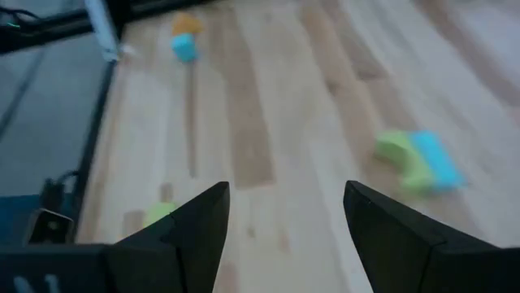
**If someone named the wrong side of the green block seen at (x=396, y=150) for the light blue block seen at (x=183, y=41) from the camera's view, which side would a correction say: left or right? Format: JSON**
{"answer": "left"}

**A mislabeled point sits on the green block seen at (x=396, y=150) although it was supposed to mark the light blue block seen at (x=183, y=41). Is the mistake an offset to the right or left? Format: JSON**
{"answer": "right"}

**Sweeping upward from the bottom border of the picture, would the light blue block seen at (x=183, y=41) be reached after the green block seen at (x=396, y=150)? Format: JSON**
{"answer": "yes"}

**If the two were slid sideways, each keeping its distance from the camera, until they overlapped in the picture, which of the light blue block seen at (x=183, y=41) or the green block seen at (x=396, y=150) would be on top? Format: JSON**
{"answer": "the green block"}

